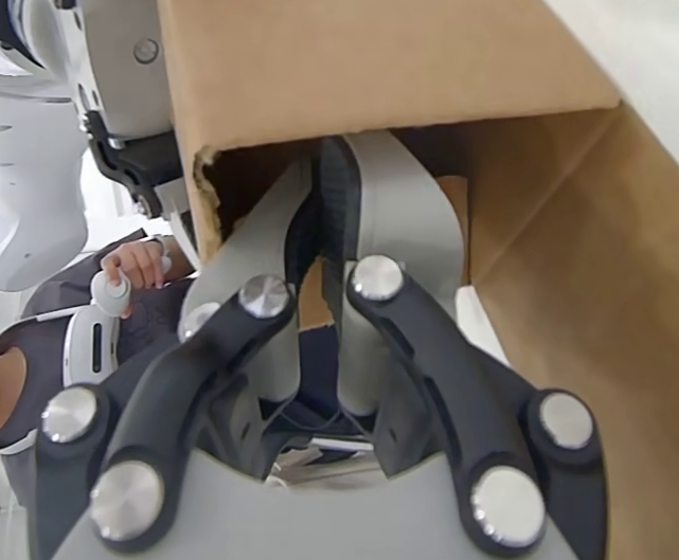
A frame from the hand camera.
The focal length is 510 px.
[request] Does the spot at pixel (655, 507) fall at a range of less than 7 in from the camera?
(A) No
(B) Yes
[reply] B
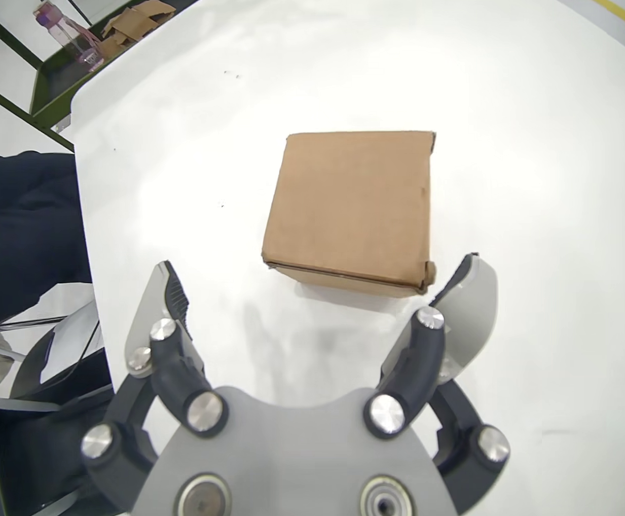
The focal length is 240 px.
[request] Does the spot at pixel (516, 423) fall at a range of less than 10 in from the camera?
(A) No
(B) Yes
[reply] B
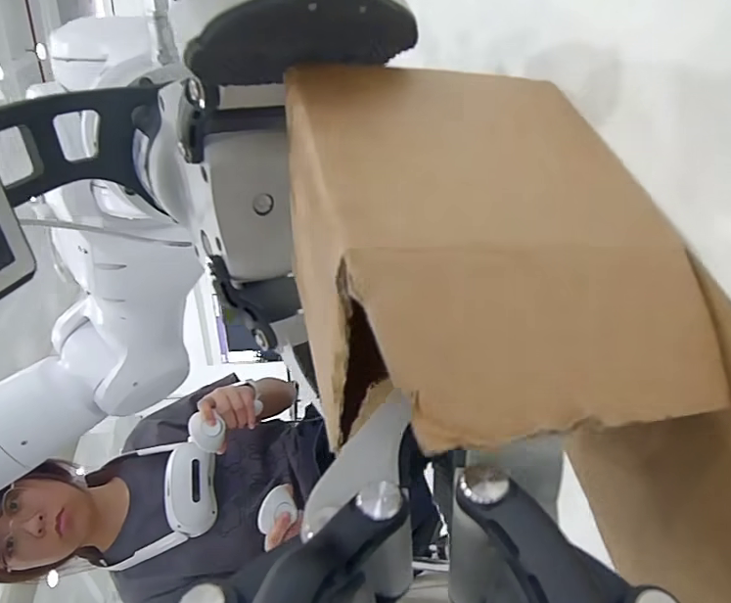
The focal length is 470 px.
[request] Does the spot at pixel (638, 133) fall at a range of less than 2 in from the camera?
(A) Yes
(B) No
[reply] B
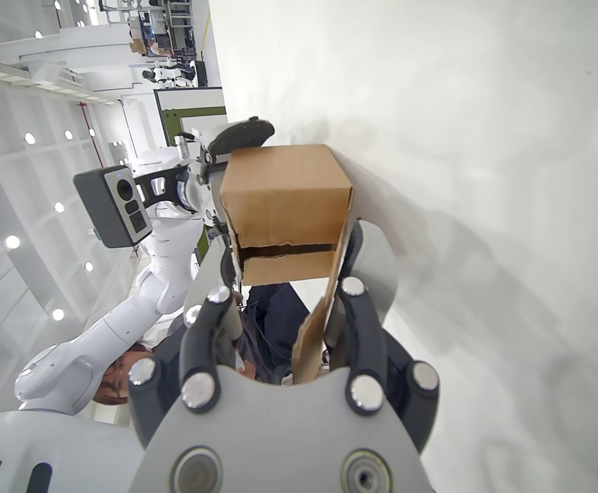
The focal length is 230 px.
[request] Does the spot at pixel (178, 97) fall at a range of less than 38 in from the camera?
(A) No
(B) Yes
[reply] A
